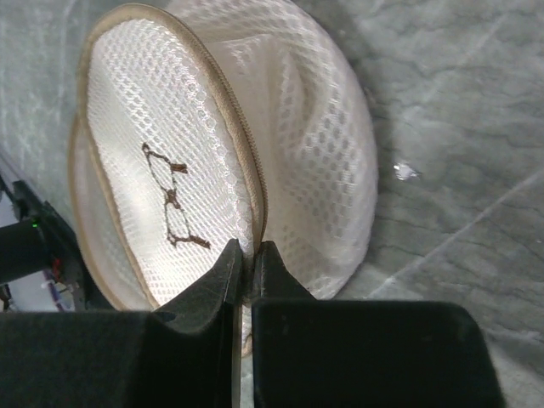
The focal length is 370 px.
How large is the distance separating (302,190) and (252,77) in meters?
0.047

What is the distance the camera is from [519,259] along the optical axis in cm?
11.4

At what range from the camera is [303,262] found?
0.156 metres

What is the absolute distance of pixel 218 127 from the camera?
0.119 meters

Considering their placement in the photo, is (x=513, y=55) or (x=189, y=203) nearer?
(x=513, y=55)

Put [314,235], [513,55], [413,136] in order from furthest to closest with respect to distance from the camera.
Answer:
[314,235]
[413,136]
[513,55]

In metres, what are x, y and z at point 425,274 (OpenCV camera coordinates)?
(0.057, 0.026, 0.137)

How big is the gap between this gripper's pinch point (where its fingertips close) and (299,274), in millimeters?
23

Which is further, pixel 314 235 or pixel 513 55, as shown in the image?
pixel 314 235

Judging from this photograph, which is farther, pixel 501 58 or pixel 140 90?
pixel 140 90

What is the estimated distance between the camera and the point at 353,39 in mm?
131

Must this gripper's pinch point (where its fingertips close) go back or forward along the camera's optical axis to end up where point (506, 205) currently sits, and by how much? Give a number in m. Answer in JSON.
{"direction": "back", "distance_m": 0.036}

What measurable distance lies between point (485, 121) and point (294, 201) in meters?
0.072

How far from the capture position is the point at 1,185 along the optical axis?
47.0cm

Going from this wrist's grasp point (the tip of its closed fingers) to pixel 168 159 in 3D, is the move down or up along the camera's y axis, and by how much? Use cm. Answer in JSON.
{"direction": "up", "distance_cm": 3.8}

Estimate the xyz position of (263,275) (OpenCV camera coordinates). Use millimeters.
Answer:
(-2, 20, 101)

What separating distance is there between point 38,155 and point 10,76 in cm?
9.0

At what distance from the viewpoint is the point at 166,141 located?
0.161 metres

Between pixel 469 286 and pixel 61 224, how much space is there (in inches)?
16.40

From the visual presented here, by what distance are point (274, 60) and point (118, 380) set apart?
0.126m

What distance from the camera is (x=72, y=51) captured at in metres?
0.281

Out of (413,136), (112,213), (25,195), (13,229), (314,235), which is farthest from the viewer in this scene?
(25,195)

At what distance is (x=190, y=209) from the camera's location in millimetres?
168

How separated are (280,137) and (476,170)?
0.223ft

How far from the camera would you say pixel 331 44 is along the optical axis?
0.130 m

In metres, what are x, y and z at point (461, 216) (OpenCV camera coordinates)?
(0.063, 0.004, 0.123)

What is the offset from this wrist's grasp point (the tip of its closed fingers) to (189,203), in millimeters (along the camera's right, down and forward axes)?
(-31, -18, 18)
